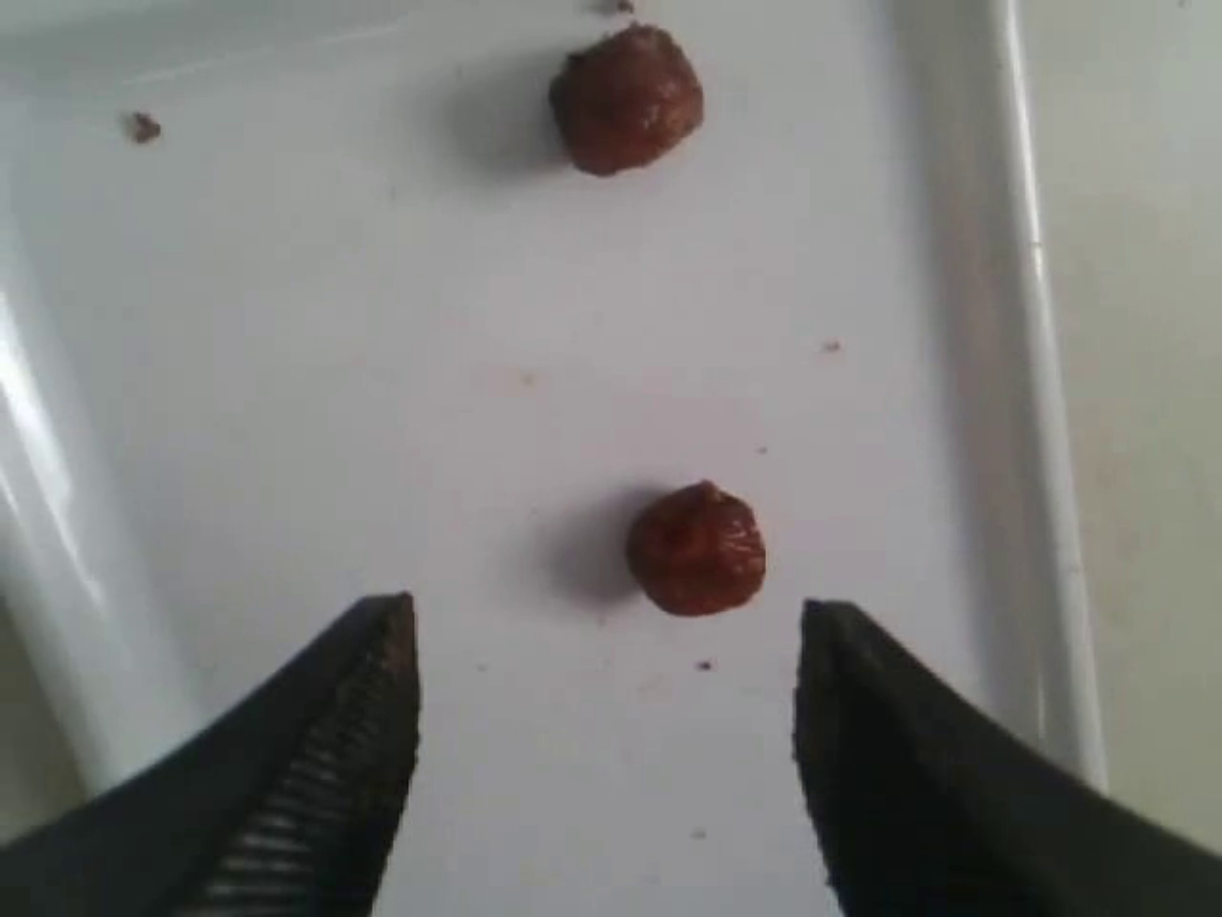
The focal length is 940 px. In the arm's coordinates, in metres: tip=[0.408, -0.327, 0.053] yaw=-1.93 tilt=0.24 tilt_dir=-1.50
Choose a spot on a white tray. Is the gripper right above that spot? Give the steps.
White tray: at (337, 344)
Spot straight below the gripper: (543, 496)
Error right in the picture ≈ -0.036 m
Error up in the picture ≈ 0.030 m
Picture right, in the arm's axes = (cos(yaw), sin(yaw)) = (cos(-1.93), sin(-1.93)) = (-0.352, -0.936)
Picture up, in the arm's axes = (-sin(yaw), cos(yaw)) = (0.936, -0.352)
Move = error right × picture right + error up × picture up = -0.036 × (-0.352, -0.936) + 0.030 × (0.936, -0.352) = (0.041, 0.023) m
Goal = tip + move = (0.408, -0.327) + (0.041, 0.023) = (0.449, -0.304) m
Distance to move = √(0.041² + 0.023²) = 0.047 m
Lined up (within 0.02 m)? 0.047 ≥ 0.02, so no
